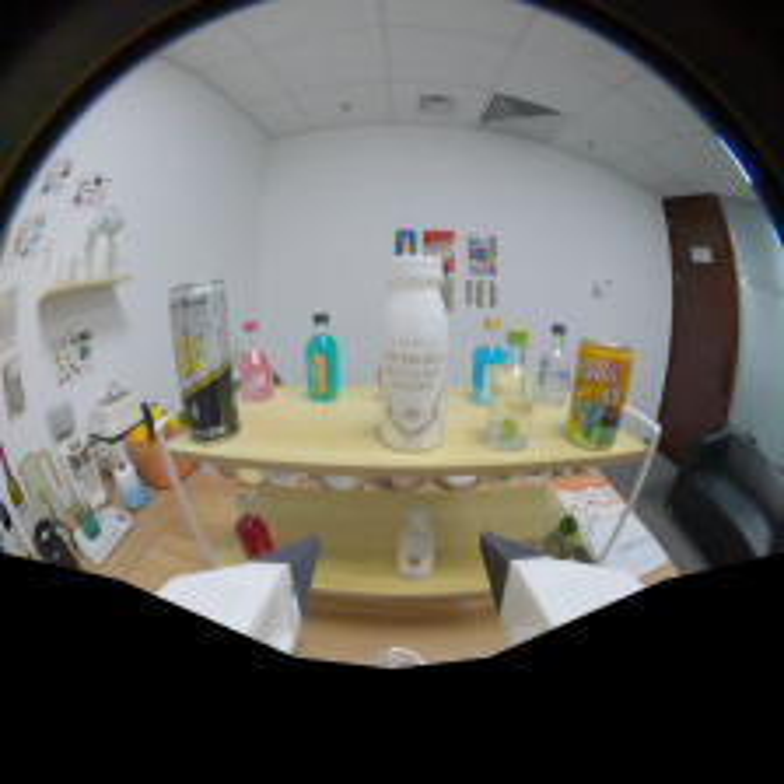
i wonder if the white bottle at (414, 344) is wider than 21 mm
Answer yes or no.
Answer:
yes
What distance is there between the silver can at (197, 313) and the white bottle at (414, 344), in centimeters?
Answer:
17.6 cm
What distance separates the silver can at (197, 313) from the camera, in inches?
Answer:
8.1 in
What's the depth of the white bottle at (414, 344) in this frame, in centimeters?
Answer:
21.4 cm
